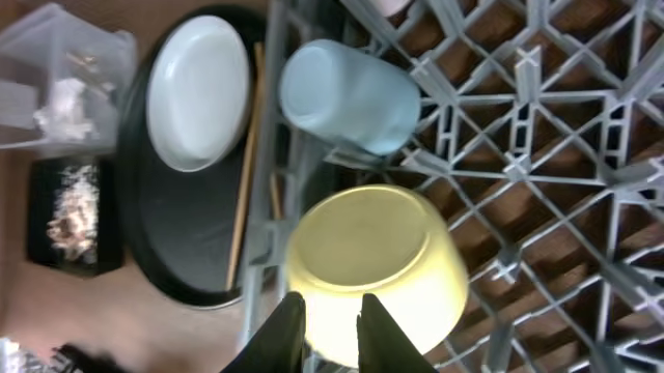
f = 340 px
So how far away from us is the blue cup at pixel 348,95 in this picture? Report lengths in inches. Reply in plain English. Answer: Around 8.1 in.
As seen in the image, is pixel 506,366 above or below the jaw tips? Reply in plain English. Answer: Pixel 506,366 appears below the jaw tips in the image.
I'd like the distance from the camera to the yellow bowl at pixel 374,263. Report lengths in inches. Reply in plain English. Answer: I'd say 7.4 in.
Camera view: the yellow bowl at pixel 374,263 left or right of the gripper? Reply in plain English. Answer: It's right for the yellow bowl at pixel 374,263.
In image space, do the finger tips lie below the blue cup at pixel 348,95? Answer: Yes.
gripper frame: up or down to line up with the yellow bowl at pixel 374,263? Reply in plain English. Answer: It's down.
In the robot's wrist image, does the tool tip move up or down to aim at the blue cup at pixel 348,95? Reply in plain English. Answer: Direction: up.
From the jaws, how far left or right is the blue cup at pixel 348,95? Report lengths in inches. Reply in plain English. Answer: Probably 0.4 in to the right.
